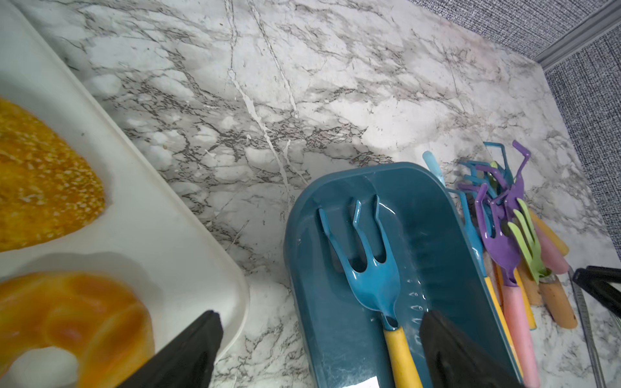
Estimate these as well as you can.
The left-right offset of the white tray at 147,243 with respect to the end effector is 12.3 centimeters left.
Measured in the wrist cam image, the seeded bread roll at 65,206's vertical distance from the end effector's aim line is 2.6 centimeters up.
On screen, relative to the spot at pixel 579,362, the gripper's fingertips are higher.
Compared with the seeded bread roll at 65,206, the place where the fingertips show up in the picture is lower.
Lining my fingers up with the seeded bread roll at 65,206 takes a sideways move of 14.9 centimeters left.
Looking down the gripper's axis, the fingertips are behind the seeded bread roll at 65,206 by 5.0 centimeters.
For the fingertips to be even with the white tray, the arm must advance 6.4 centimeters.
